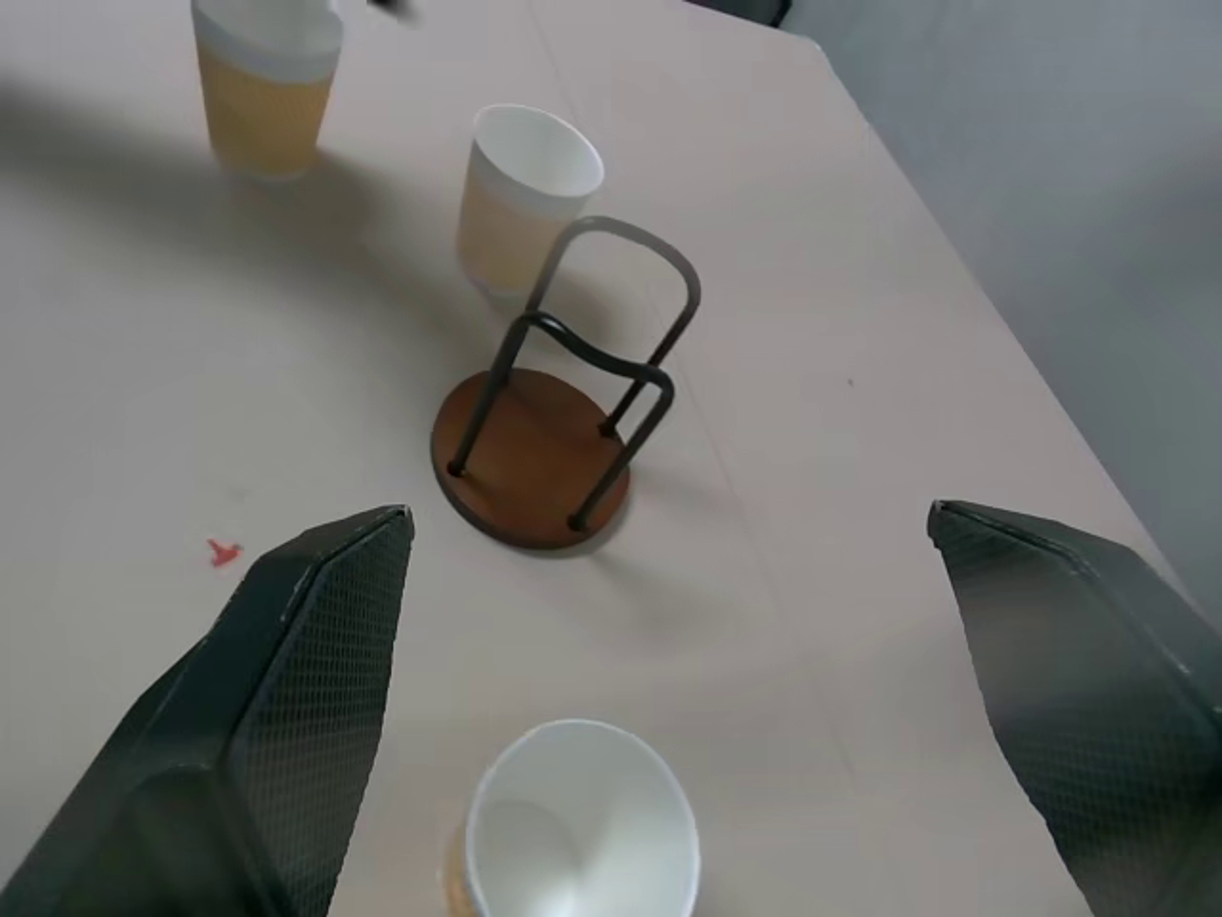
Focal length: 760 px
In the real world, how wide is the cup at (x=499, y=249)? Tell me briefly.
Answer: 2.5 in or so.
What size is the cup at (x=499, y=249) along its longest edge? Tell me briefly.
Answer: Probably 4.0 in.
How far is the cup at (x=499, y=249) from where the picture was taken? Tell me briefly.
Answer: Looks like 16.1 in.
